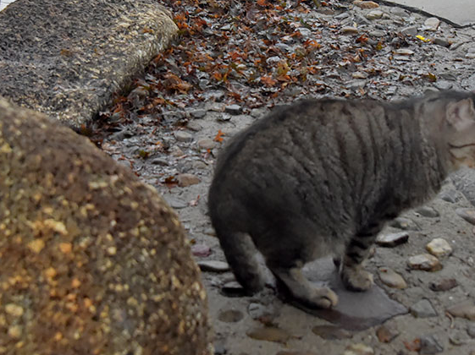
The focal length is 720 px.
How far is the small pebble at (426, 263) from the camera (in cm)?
328.9
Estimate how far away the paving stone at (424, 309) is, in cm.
302.5
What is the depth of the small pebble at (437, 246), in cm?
338.3
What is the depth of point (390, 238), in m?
3.44
